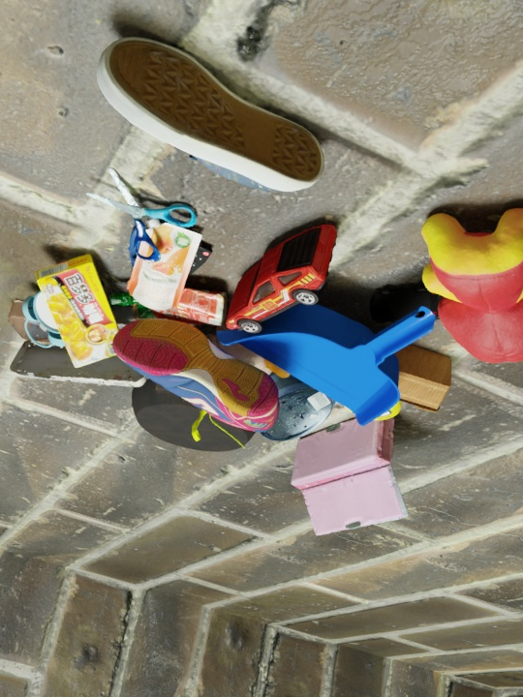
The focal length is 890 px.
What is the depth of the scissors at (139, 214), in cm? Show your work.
Edges: (92, 193), (159, 260)
Physical size parallel to the image plane ~ 10.9 cm
Size in the image = sqrt((159 - 92)**2 + (260 - 193)**2) = 95 px
Depth = focal length * physical size / size in the image = 890 * 10.9 / 95 = 102.1 cm
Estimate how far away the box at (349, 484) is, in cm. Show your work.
Edges: (291, 482), (390, 462)
Physical size parallel to the image plane ~ 16.6 cm
Size in the image = sqrt((390 - 291)**2 + (482 - 462)**2) = 101 px
Depth = focal length * physical size / size in the image = 890 * 16.6 / 101 = 146.3 cm
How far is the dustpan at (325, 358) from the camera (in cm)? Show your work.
Edges: (217, 333), (427, 333)
Physical size parallel to the image plane ~ 26.0 cm
Size in the image = 427 - 217 = 210 px
Depth = focal length * physical size / size in the image = 890 * 26.0 / 210 = 110.2 cm
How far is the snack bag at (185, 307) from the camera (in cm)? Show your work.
Edges: (110, 296), (224, 315)
Physical size parallel to the image plane ~ 15.3 cm
Size in the image = sqrt((224 - 110)**2 + (315 - 296)**2) = 116 px
Depth = focal length * physical size / size in the image = 890 * 15.3 / 116 = 117.4 cm
